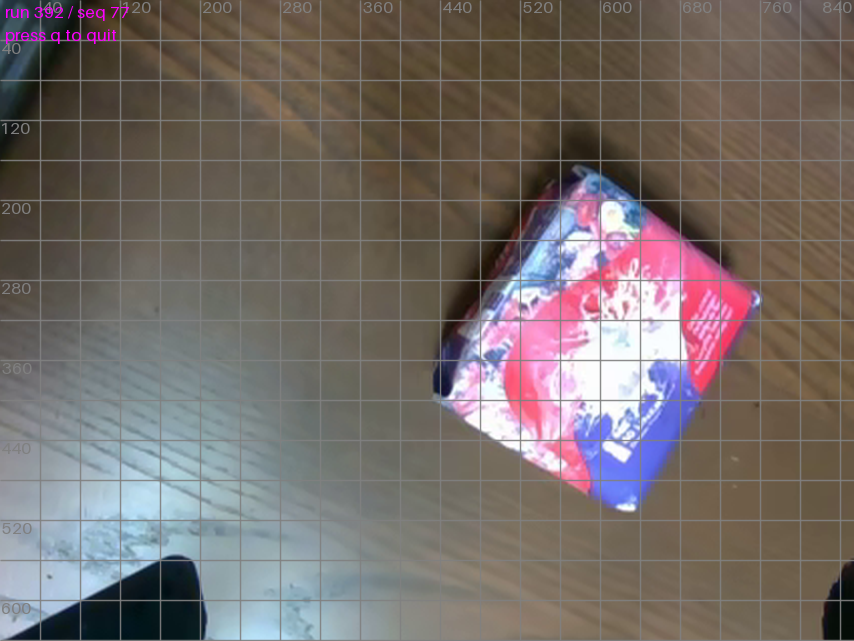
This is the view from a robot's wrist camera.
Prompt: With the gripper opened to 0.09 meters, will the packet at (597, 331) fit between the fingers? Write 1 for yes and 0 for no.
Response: 0

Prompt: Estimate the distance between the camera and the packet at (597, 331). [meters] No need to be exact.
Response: 0.30 meters.

